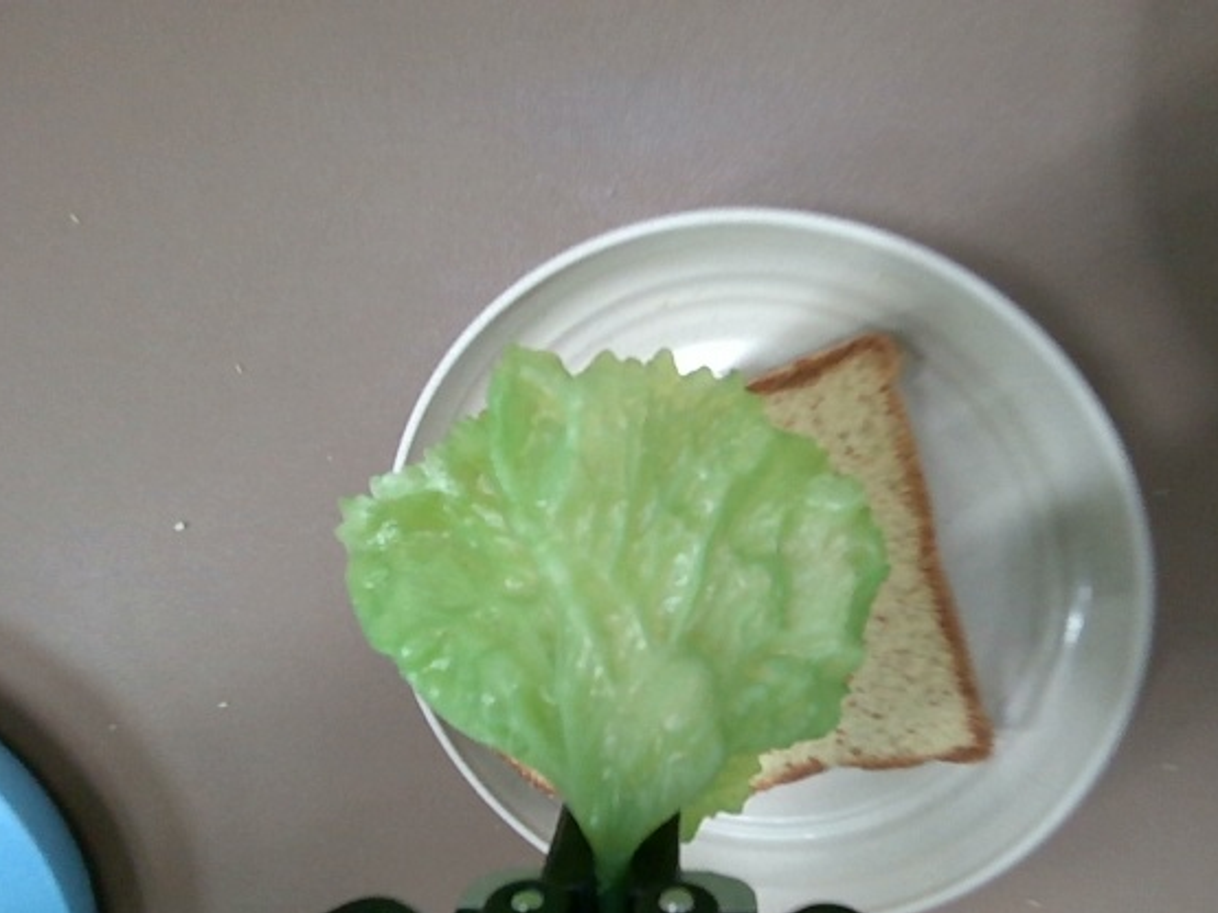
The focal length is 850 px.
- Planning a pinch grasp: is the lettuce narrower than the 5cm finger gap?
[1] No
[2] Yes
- [1]
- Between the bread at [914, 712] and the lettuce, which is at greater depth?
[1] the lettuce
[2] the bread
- [2]
